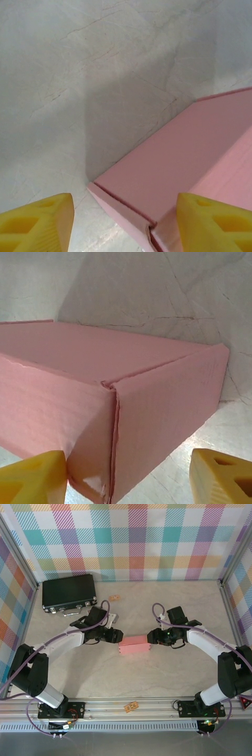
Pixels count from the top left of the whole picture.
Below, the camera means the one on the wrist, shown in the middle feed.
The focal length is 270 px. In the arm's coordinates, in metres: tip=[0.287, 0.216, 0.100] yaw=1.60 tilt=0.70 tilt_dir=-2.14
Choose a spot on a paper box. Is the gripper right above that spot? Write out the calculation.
Paper box: pixel (79, 383)
Spot straight below the gripper: (128, 464)
Offset right in the image ≈ -0.008 m
Offset up in the image ≈ 0.030 m
Image right, in the arm's axes = (cos(yaw), sin(yaw)) = (cos(1.60), sin(1.60)) = (-0.029, 1.000)
Image up, in the arm's axes = (-sin(yaw), cos(yaw)) = (-1.000, -0.029)
Move = offset right × image right + offset up × image up = -0.008 × (-0.029, 1.000) + 0.030 × (-1.000, -0.029) = (-0.030, -0.009) m
Target = tip + move = (0.287, 0.216) + (-0.030, -0.009) = (0.257, 0.207) m
Distance to move = √((-0.030)² + (-0.009)²) = 0.031 m
Lined up (within 0.02 m)? 0.031 ≥ 0.02, so no
